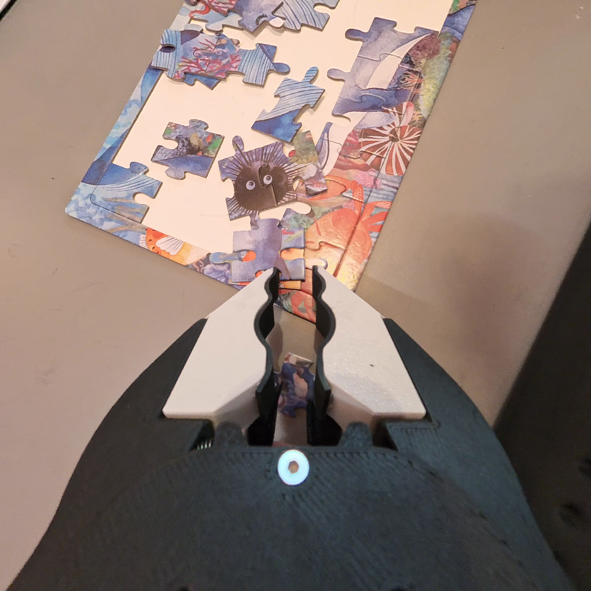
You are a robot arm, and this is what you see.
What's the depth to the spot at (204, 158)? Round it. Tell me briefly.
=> 18 centimetres or so.
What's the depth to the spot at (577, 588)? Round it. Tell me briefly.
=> 10 centimetres or so.
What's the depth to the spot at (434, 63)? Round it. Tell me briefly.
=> 17 centimetres or so.
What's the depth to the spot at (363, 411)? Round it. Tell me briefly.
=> 6 centimetres or so.
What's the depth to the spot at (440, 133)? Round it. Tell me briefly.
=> 16 centimetres or so.
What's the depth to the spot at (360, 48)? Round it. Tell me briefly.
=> 18 centimetres or so.
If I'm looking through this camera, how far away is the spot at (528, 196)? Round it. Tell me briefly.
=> Looks like 15 centimetres.
